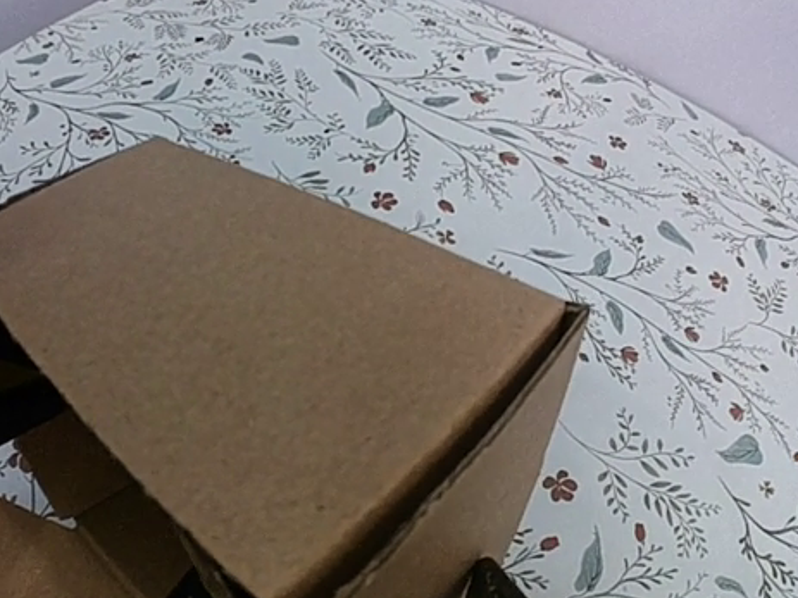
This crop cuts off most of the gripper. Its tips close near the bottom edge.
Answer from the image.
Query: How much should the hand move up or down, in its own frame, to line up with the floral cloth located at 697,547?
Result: 12.9cm down.
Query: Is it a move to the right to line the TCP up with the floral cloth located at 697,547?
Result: Yes.
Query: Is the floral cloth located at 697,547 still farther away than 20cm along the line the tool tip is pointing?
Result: No.
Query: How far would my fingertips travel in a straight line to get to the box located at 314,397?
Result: 4.9cm.
